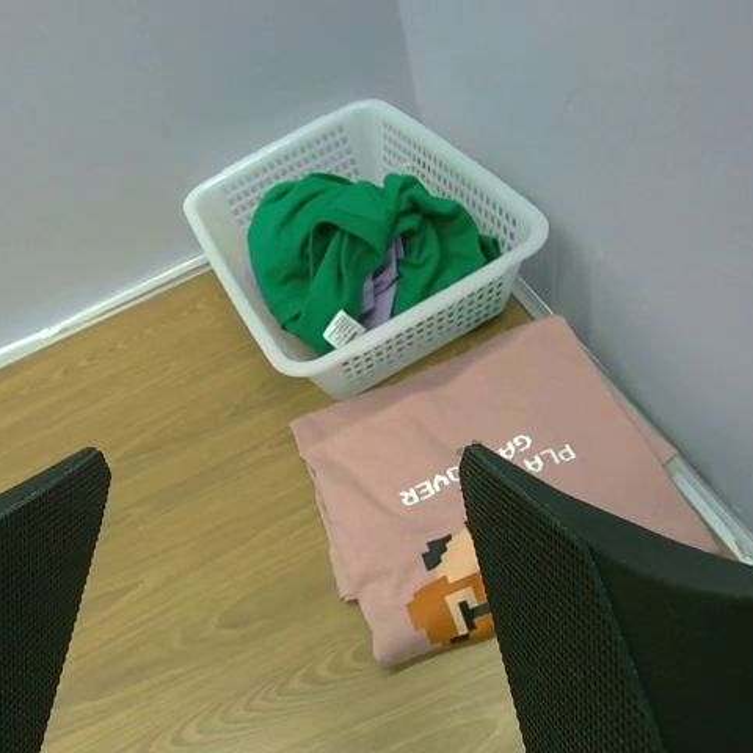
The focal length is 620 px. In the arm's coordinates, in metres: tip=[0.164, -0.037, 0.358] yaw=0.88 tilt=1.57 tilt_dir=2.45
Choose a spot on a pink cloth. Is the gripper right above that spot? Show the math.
Pink cloth: at (527, 392)
Going straight down, the gripper lands at: (450, 733)
Gap right in the picture: about 0.105 m
Gap up in the picture: about 0.245 m
Picture right, in the arm's axes = (cos(yaw), sin(yaw)) = (cos(0.88), sin(0.88)) = (0.637, 0.771)
Picture up, in the arm's axes = (-sin(yaw), cos(yaw)) = (-0.771, 0.637)
Move = gap right * picture right + gap up * picture up = 0.105 * (0.637, 0.771) + 0.245 * (-0.771, 0.637) = (-0.122, 0.237) m
Target = tip + move = (0.164, -0.037) + (-0.122, 0.237) = (0.042, 0.200) m
Distance to move = sqrt((-0.122)^2 + 0.237^2) = 0.267 m
Lined up (within 0.02 m)? 0.267 >= 0.02, so no
